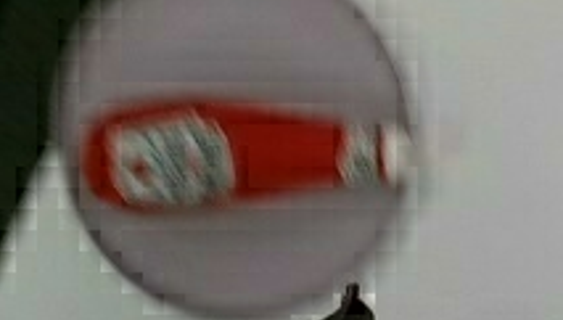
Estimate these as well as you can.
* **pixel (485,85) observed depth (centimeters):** 54.3
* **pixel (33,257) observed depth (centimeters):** 55.8
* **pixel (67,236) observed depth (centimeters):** 55.6
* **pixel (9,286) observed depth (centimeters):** 55.9
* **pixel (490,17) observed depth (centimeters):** 53.9
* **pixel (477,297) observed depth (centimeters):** 54.9
